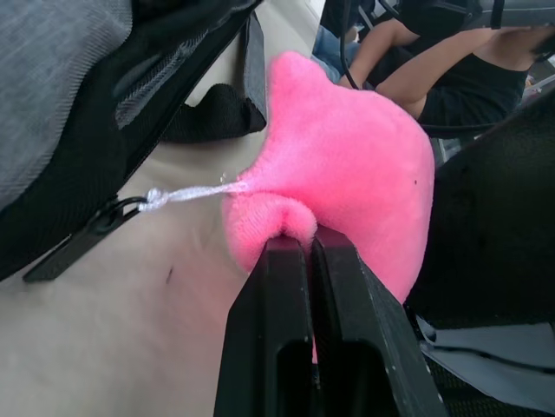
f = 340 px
Between point [287, 253] and point [399, 233], the one lying at greater depth is point [399, 233].
Point [349, 142] lies at roughly ten centimetres from the camera.
Looking through the camera, point [305, 214] is about nine centimetres away.
